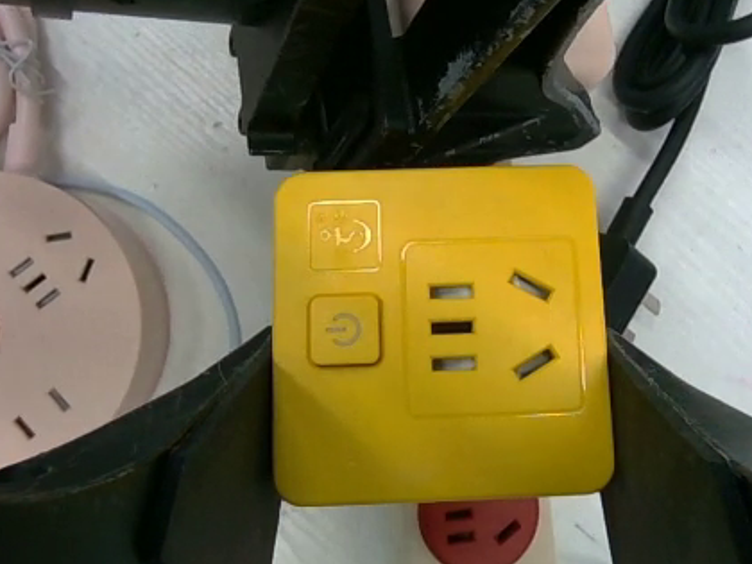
What distance is the pale power strip @ (15,307) from the robot's fingertips?

roughly 14.6 centimeters

What distance is the yellow cube adapter from the robot's fingertips?

roughly 3.1 centimeters

